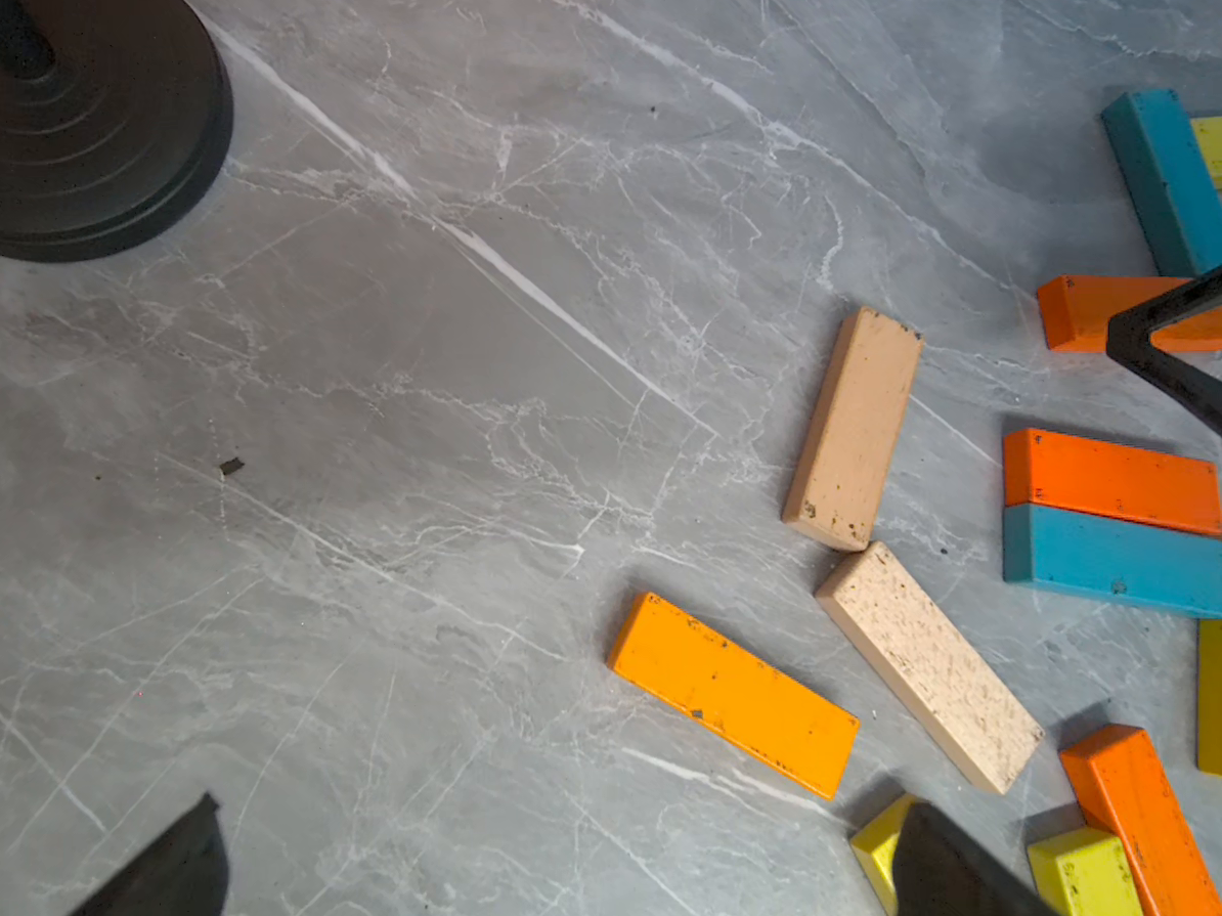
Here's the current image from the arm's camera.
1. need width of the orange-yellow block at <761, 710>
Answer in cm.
roughly 2.7 centimeters
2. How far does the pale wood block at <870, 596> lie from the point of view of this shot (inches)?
roughly 9.8 inches
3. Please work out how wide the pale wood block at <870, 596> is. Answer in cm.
roughly 3.2 centimeters
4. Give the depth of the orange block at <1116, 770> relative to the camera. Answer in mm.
roughly 250 millimeters
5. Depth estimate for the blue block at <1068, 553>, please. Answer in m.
roughly 0.264 meters
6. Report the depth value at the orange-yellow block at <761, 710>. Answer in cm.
roughly 23.2 centimeters
